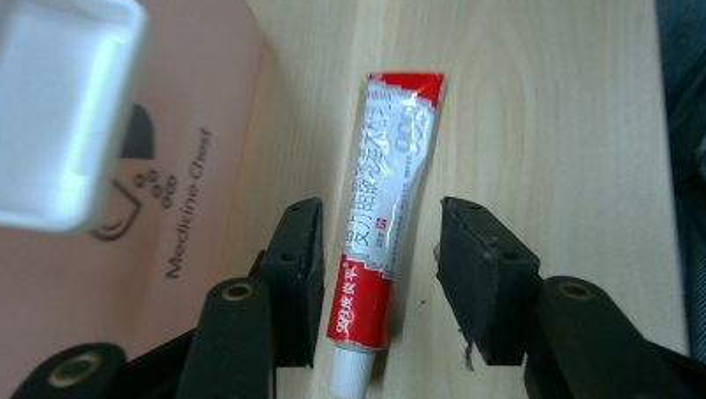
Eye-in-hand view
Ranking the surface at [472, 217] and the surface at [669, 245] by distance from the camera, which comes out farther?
The farther one is the surface at [669, 245].
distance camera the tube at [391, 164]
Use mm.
Somewhere near 147 millimetres.
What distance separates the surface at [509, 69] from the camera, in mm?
It's about 161 millimetres away.
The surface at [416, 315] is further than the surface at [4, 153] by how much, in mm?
Depth difference is 78 millimetres.
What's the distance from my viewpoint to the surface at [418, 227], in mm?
It's about 152 millimetres away.
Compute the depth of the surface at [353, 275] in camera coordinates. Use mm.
Close to 134 millimetres.
